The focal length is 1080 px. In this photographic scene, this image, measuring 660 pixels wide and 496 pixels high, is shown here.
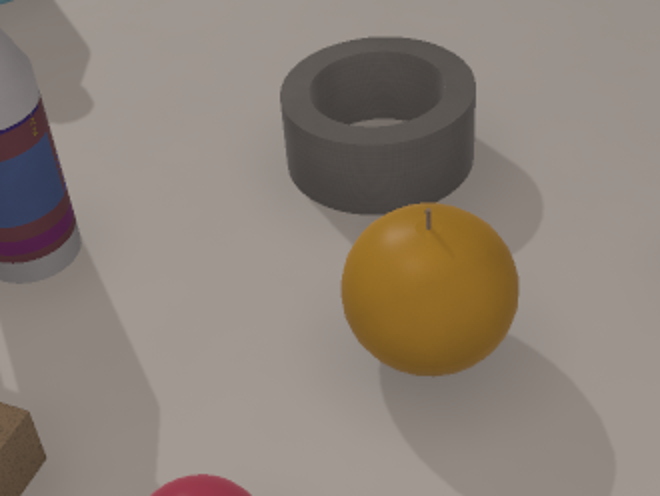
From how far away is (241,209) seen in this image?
61.5 cm

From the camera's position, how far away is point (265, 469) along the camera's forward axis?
0.48m

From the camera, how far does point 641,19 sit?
2.415 feet

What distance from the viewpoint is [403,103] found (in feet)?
2.16

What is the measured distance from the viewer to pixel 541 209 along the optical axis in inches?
23.52

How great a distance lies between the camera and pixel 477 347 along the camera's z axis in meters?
0.48

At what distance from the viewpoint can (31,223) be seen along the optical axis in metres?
0.56

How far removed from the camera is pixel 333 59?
0.64 metres
